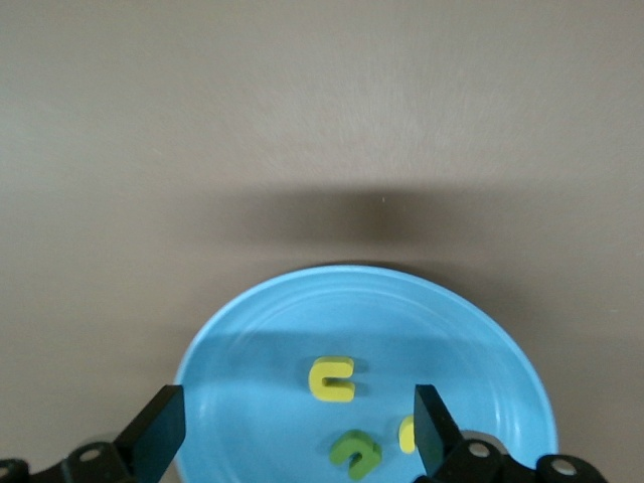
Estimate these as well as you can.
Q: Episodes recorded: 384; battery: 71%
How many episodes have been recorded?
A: 384 episodes
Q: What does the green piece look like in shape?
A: A curved shape like a 2 or a question mark
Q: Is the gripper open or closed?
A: Open
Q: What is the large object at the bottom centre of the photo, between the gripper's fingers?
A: It is a blue plate.
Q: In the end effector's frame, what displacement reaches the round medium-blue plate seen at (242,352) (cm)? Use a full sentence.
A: From the current fingertip position, the round medium-blue plate seen at (242,352) is reached by moving 3.5cm to the left, 0.0cm up and 4.6cm forward.
